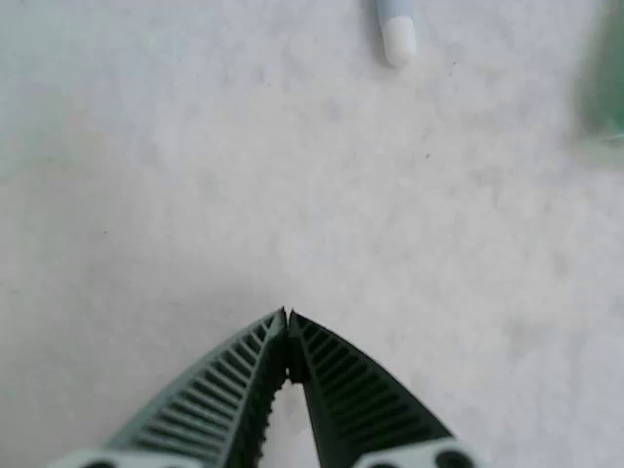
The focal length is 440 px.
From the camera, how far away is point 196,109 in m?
0.156

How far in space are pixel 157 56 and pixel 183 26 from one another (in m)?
0.014

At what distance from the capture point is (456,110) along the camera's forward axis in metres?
0.153

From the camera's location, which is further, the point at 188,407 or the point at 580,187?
the point at 580,187

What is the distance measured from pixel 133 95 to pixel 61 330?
85mm

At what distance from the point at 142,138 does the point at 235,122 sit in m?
0.033

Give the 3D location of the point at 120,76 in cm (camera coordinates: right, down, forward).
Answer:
(-6.5, -5.5, 15.9)

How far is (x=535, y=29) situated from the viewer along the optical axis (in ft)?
0.506

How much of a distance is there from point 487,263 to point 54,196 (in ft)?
0.493

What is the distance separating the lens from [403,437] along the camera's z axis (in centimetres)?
8.5

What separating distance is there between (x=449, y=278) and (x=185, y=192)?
0.094m

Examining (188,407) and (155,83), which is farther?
(155,83)

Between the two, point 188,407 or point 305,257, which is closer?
point 188,407

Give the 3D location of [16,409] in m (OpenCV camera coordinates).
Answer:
(-0.097, 0.061, 0.149)

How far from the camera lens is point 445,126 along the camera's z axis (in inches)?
5.99

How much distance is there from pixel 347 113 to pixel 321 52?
2.4cm

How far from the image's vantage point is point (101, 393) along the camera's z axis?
148mm

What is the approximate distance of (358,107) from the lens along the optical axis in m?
0.154

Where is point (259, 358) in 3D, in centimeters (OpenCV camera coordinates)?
(-1.0, 3.1, 10.7)

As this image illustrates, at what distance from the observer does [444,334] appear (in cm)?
14.6

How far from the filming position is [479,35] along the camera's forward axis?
155mm
